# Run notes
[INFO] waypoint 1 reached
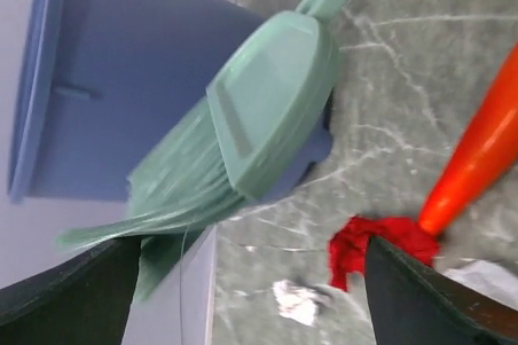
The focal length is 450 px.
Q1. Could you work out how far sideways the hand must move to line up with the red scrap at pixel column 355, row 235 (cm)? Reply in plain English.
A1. In the left-right direction, the red scrap at pixel column 355, row 235 is displaced from the claw by 7.9 cm to the right.

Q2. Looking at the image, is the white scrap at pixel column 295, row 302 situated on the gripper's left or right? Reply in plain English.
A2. Relative to my fingers, the white scrap at pixel column 295, row 302 is on my right.

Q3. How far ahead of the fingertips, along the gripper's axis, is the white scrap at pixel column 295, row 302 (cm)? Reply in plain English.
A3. The fingertips would come level with the white scrap at pixel column 295, row 302 after a forward move of 12.1 cm.

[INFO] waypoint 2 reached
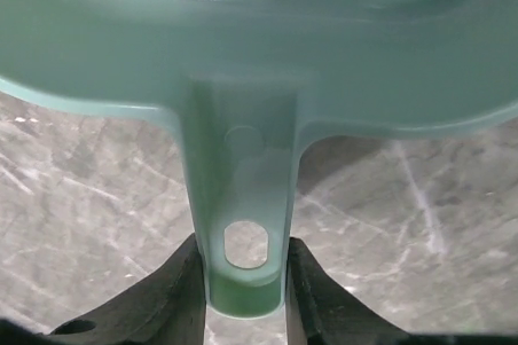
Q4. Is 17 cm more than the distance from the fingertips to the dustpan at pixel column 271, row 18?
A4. Yes

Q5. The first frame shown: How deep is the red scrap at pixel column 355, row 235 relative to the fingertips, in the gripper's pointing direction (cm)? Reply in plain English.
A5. Ignoring sideways offset, the red scrap at pixel column 355, row 235 is ahead of the fingertips along the approach axis by 13.7 cm.

